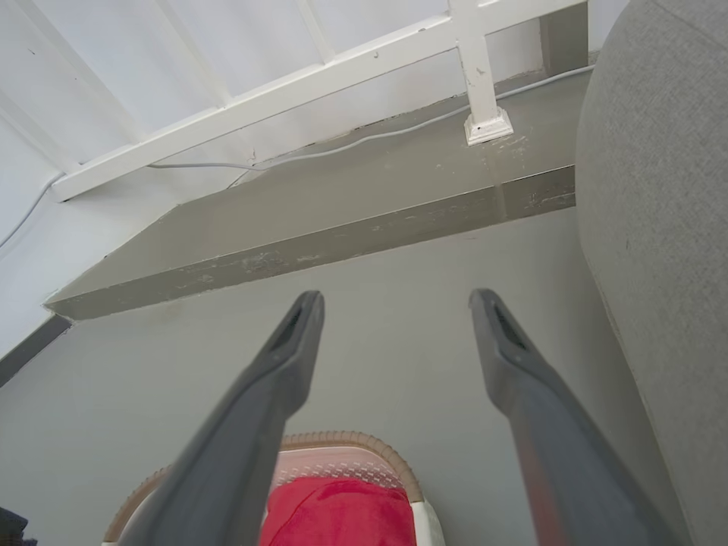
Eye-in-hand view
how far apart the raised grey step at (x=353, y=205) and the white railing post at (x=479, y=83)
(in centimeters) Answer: 26.6
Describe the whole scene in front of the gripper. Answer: Two dark grey gripper fingers reach over a smooth grey floor, with a basket holding something red below them. A raised grey ledge with a white railing and a thin cable runs across the back. A rounded piece covered in grey fabric fills the right side.
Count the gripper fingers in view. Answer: Two fingers
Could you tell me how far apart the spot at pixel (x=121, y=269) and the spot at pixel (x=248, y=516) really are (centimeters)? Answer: 90.9
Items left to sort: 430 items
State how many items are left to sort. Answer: 430 items
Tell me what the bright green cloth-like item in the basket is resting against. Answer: The item in the basket is red, not green, and it rests against the basket's pale pink inside.
